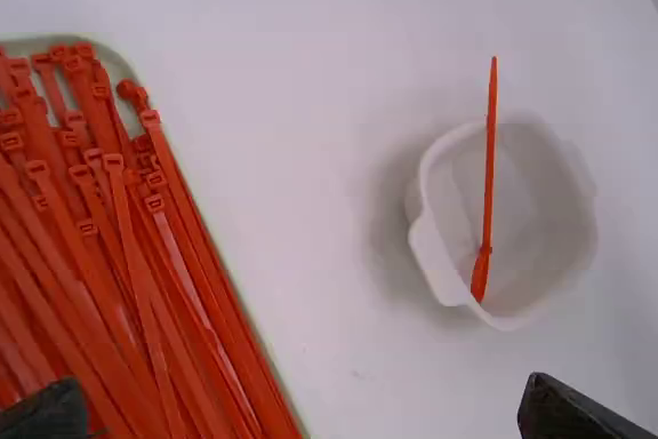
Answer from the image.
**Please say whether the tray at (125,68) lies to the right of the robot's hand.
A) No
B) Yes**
A) No

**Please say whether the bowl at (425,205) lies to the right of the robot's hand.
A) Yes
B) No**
A) Yes

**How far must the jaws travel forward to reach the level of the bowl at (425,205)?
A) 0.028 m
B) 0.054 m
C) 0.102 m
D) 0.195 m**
D) 0.195 m

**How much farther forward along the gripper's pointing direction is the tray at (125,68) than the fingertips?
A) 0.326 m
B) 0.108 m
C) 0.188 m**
C) 0.188 m

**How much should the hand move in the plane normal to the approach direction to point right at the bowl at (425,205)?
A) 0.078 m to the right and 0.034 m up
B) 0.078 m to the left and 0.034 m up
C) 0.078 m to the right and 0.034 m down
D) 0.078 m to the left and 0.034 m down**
C) 0.078 m to the right and 0.034 m down

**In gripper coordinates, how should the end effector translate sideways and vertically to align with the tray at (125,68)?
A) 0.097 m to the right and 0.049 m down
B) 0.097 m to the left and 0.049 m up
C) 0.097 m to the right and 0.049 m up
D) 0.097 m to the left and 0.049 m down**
B) 0.097 m to the left and 0.049 m up

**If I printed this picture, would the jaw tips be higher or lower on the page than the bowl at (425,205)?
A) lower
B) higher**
A) lower

